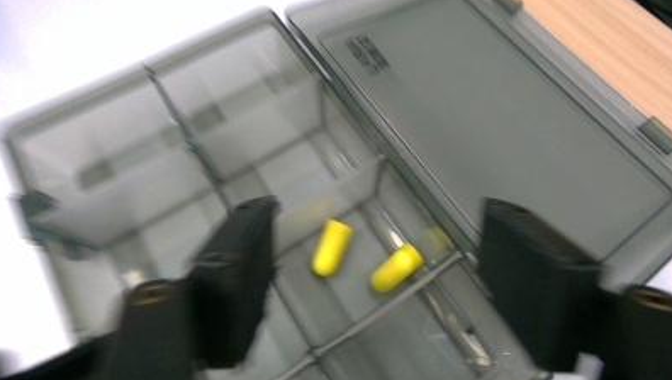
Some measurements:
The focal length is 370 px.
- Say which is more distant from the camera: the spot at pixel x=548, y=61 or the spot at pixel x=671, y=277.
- the spot at pixel x=548, y=61
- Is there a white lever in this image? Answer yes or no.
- no
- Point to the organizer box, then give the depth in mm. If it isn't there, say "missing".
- x=85, y=145, 180 mm
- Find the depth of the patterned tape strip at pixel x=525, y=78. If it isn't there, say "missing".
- missing
